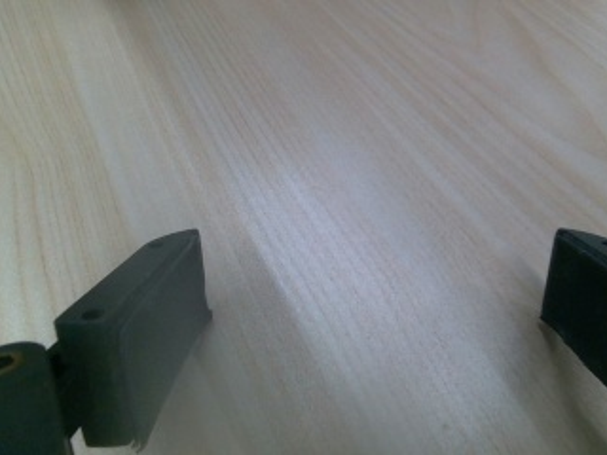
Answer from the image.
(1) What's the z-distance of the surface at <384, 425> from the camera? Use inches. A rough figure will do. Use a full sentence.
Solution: Looking through the camera, the surface at <384, 425> is about 4 in away.
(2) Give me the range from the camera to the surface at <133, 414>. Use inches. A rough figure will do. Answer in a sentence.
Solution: The distance between the camera and the surface at <133, 414> comes out to 3 in.
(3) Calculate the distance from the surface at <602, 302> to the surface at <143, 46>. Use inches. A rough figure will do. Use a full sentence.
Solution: In the real scene, the surface at <602, 302> and the surface at <143, 46> are separated by 8 in, point to point.
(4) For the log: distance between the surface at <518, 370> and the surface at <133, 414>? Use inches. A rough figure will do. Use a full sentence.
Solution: A straight line from the surface at <518, 370> to the surface at <133, 414> would be 4 in long.
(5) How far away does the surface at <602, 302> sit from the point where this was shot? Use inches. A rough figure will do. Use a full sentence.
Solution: Seen from the camera, the surface at <602, 302> lies at a depth of 3 in.
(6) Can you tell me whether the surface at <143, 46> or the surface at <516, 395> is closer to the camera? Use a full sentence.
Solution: Comparing the surface at <143, 46> with the surface at <516, 395>, the nearer to the camera is the surface at <516, 395>.
